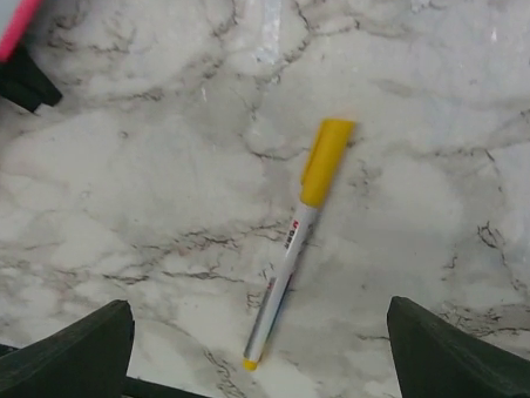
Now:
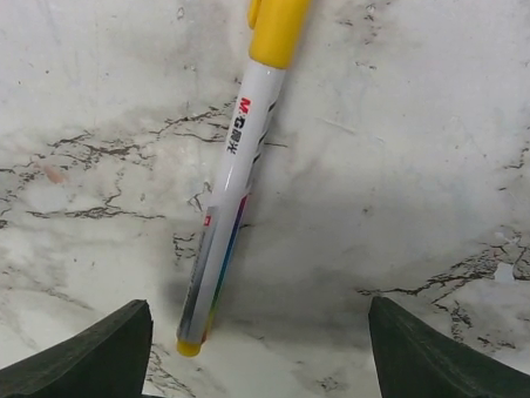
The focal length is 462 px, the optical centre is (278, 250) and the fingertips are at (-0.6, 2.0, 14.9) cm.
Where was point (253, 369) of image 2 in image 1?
[289, 385]
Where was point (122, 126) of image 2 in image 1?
[225, 228]
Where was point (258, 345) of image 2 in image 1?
[294, 368]
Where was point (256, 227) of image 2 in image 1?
[297, 291]
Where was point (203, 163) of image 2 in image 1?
[269, 252]
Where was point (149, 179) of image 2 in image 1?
[237, 258]
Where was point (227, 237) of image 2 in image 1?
[280, 296]
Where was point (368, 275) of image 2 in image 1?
[365, 326]
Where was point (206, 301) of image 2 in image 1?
[263, 334]
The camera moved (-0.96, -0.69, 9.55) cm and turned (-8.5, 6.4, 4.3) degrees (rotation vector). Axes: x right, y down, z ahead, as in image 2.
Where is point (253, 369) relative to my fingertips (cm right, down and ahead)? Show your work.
Same point in image 1: (289, 385)
Lens distortion: small
Corrected for the turn = (289, 385) rotated by (8.5, -6.4, -4.3) degrees = (245, 314)
Disparity in y = 314 - 369 = -55 px
Pixels from centre = 314 - 250 = 64 px
Depth = (focal length * move down - pixels from centre * move ahead) / disparity = (462 * (-0.69) - 64 * 9.55) / (-55) = (-318.78 - 611.2) / (-55) = -929.98 / (-55) = 16.9 cm
Right of the camera = (x - centre x) * depth / focal length = (253 - 278) * 16.9 / 462 = -0.9 cm
Down from the camera = (y - centre y) * depth / focal length = (369 - 250) * 16.9 / 462 = 4.4 cm
Offset = (right, down, depth) - fingertips = (-0.9, 4.4, 16.9) - (-0.6, 2.0, 14.9) = (-0.3, 2.4, 2.0) cm
Is that point where the fingertips would close? no
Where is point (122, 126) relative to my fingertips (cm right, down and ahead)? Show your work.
Same point in image 1: (225, 228)
Lens distortion: small
Corrected for the turn = (225, 228) rotated by (8.5, -6.4, -4.3) degrees = (166, 163)
Disparity in x = 166 - 122 = 44 px
Pixels from centre = 166 - 278 = -112 px
Depth = (focal length * move right - pixels from centre * move ahead) / disparity = (462 * (-0.96) - (-112) * 9.55) / 44 = (-443.52 - (-1069.6)) / 44 = 626.08 / 44 = 14.2 cm
Right of the camera = (x - centre x) * depth / focal length = (122 - 278) * 14.2 / 462 = -4.8 cm
Down from the camera = (y - centre y) * depth / focal length = (126 - 250) * 14.2 / 462 = -3.8 cm
Offset = (right, down, depth) - fingertips = (-4.8, -3.8, 14.2) - (-0.6, 2.0, 14.9) = (-4.2, -5.8, -0.7) cm
Is that point where the fingertips would close? no
